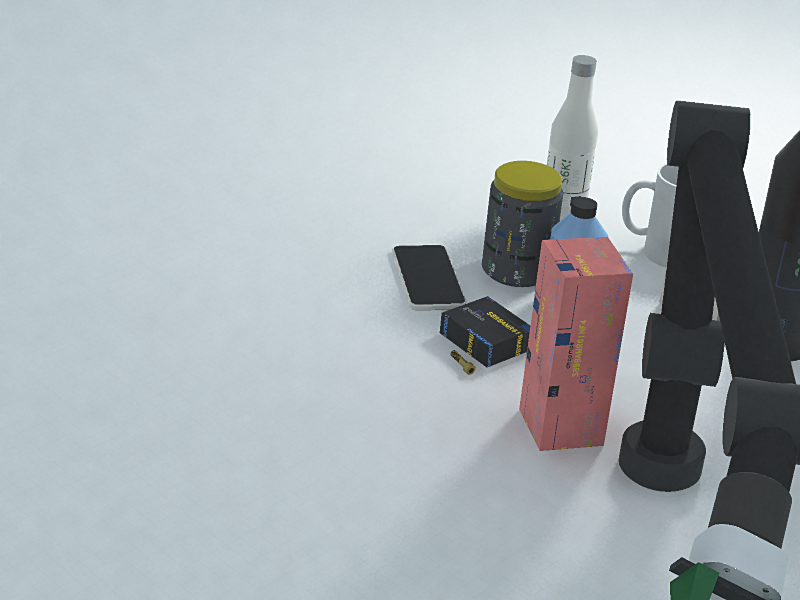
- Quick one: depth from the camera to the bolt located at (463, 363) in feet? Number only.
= 5.9
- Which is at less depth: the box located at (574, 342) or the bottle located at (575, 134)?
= box
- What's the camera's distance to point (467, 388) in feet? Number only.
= 5.8
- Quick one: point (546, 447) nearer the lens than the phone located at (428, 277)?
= yes
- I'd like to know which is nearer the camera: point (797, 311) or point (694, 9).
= point (797, 311)
